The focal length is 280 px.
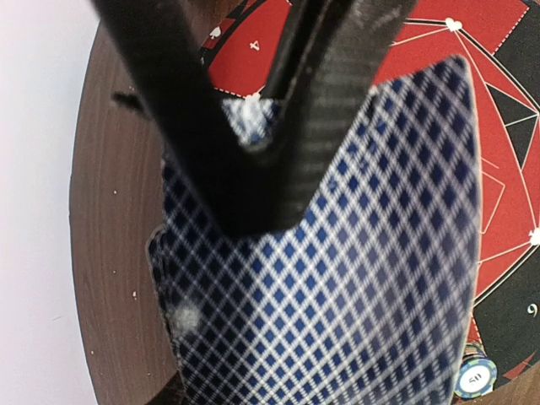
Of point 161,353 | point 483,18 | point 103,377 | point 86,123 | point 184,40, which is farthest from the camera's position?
point 103,377

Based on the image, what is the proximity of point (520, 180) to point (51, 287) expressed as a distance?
25.13 inches

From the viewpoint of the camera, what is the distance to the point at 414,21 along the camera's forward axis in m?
0.201

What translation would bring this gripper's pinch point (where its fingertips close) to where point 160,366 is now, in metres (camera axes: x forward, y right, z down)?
(0.232, -0.162, 0.161)

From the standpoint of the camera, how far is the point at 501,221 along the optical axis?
186 mm

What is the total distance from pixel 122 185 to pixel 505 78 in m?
0.439

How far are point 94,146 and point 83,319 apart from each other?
0.977ft

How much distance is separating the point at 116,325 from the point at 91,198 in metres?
0.193

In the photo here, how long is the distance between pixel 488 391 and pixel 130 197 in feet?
1.508

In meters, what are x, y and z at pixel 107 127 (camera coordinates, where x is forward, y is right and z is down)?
(0.342, -0.242, -0.118)

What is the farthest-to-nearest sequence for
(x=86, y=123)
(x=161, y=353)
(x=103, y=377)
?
(x=103, y=377)
(x=86, y=123)
(x=161, y=353)

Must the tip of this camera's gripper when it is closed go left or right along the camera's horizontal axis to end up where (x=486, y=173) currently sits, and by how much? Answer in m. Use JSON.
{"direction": "right", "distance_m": 0.171}

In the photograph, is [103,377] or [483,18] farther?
[103,377]

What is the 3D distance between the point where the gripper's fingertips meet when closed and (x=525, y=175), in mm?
239

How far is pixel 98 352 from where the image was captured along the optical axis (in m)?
0.384

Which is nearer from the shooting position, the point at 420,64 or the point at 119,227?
the point at 420,64

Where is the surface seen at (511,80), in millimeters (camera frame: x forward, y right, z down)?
(173, 206, -115)

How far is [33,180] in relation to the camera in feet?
1.068

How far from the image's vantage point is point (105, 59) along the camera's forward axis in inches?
13.73

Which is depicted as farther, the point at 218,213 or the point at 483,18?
the point at 483,18

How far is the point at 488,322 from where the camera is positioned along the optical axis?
190mm

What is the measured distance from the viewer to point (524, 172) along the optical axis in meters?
0.176

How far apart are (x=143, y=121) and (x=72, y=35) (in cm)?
25.9

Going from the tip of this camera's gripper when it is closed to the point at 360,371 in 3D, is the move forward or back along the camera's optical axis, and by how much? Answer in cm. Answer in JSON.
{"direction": "back", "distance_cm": 5.2}

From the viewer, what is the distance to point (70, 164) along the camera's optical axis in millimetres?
382

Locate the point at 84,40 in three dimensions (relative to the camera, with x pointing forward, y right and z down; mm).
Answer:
(353, -337, -297)

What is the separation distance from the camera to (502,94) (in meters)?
0.178
